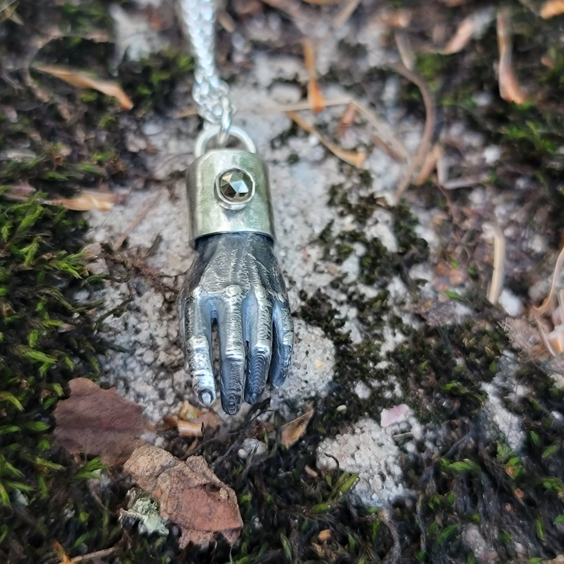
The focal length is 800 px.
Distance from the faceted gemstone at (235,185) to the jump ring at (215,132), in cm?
1.3 centimeters.
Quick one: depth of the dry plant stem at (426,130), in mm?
117 millimeters.
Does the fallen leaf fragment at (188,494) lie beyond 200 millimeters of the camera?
No.
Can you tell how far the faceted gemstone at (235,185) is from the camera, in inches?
3.8 inches.
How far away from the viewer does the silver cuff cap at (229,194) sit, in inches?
3.9 inches.
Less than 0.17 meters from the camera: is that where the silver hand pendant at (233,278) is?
Yes.
